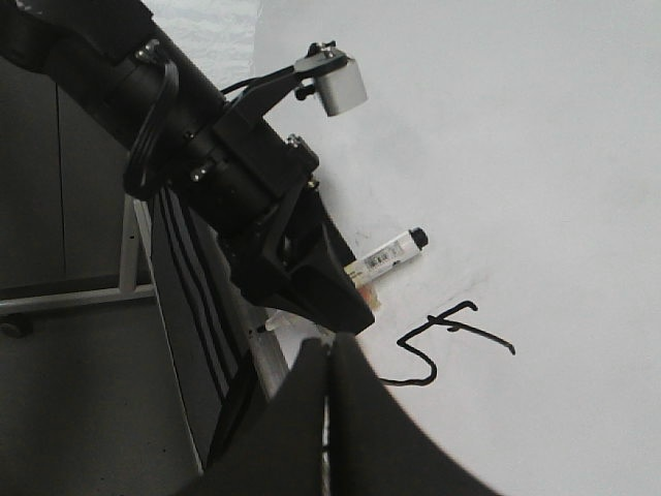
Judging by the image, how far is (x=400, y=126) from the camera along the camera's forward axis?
391mm

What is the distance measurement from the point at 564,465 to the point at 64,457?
3.891ft

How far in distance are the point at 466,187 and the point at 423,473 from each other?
29.4 centimetres

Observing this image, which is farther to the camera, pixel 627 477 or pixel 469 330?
pixel 469 330

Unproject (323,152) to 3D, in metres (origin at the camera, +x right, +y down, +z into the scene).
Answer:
(-0.009, -0.069, 0.413)

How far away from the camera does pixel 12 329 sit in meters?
1.284

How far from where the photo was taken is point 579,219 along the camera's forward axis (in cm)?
29.9

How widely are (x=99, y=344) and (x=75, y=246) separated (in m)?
0.247

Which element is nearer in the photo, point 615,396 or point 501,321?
point 615,396

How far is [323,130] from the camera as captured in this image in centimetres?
42.5

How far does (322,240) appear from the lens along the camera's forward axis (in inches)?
10.61

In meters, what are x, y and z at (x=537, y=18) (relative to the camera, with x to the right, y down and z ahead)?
(0.149, -0.161, 0.374)

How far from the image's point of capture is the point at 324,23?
484 mm

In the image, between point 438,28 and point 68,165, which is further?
point 68,165

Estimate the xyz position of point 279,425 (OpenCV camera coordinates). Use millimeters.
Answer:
(-8, 28, 76)

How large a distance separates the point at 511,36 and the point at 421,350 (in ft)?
0.795

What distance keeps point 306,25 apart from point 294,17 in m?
0.024

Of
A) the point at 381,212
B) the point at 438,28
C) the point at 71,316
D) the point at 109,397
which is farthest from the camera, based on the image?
the point at 71,316

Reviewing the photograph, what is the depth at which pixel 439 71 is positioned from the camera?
396 mm

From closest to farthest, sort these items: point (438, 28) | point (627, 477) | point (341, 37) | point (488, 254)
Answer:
point (627, 477) < point (488, 254) < point (438, 28) < point (341, 37)

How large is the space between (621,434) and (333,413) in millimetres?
216

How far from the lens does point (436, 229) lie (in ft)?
1.107

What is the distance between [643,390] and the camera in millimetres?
249
